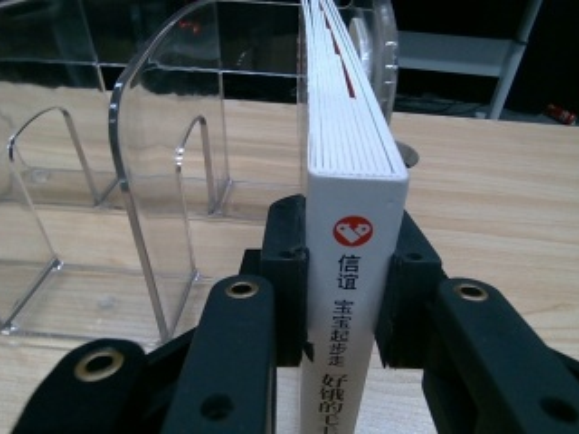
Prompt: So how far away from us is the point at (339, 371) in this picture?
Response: 9.1 centimetres.

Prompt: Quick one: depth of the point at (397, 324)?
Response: 7.7 centimetres.

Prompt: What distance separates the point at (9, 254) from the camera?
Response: 18.9 centimetres.

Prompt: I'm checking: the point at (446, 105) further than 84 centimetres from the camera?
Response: Yes.

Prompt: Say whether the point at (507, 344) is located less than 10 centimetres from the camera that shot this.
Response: Yes.

